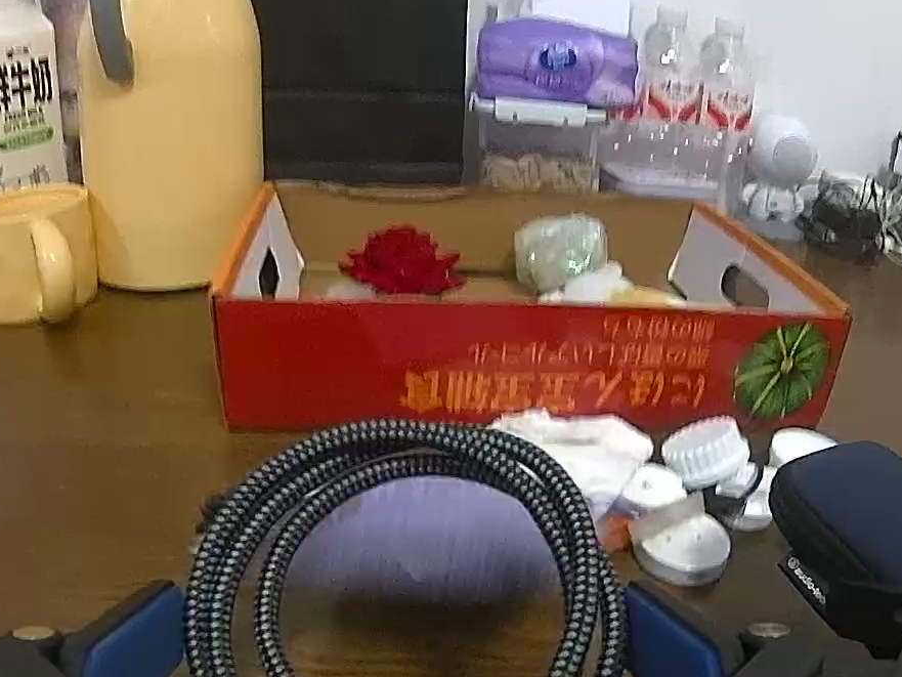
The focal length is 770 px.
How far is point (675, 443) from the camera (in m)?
0.345
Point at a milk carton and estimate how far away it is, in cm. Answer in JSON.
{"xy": [8, 81], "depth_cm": 52.5}
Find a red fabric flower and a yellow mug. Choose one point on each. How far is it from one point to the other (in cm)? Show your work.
Red fabric flower: at (400, 261), depth ≈ 39.4 cm
Yellow mug: at (31, 252), depth ≈ 46.2 cm
Difference across the image ≈ 24.9 cm
Depth difference = 46.2 - 39.4 = 6.8 cm
Straight-line distance = √(difference across the image² + depth difference²) = √(24.9² + 6.8²) = 25.8 cm
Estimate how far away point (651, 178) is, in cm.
66.5
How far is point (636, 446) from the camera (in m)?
0.359
